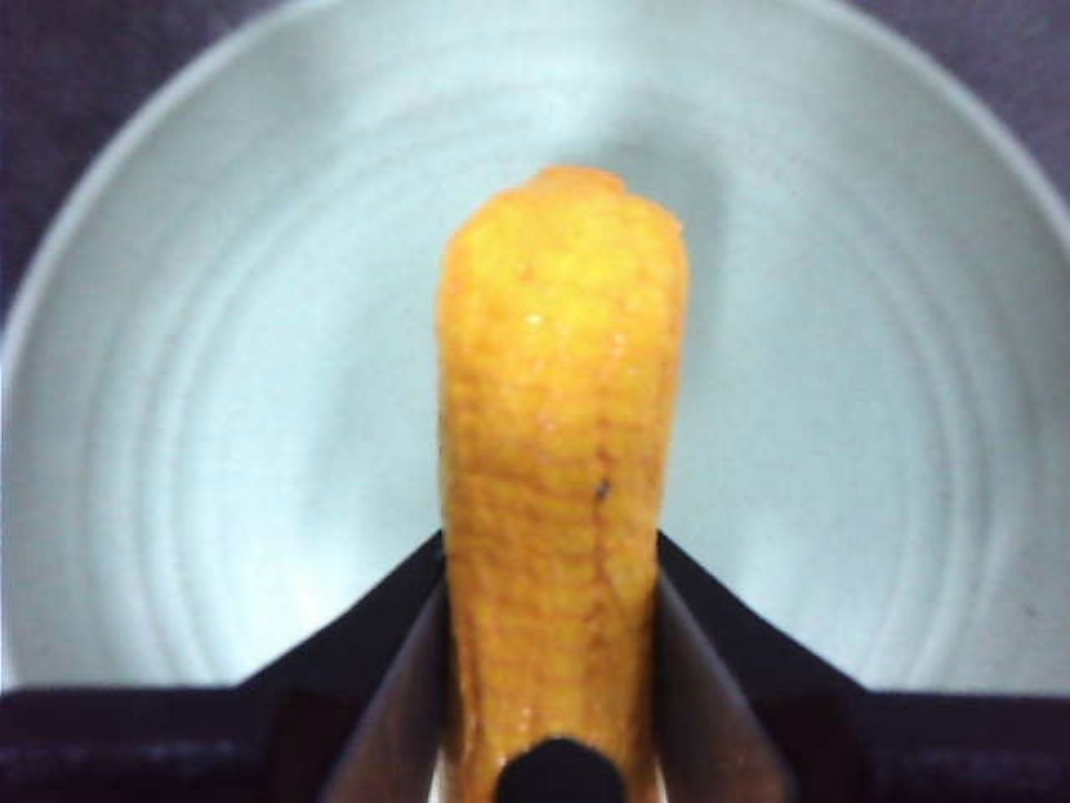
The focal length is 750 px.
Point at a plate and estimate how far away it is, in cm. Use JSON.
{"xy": [203, 370], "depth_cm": 14.6}
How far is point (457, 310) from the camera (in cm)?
9.6
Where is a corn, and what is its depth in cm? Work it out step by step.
Pixel: (560, 435)
Edges: (442, 485), (661, 485)
Apparent span = 661 - 442 = 219 px
Actual span ~ 2.9 cm
Distance = focal length * actual span / apparent span = 750 * 2.9 / 219 = 9.9 cm
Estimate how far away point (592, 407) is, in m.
0.091
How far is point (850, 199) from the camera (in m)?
0.143
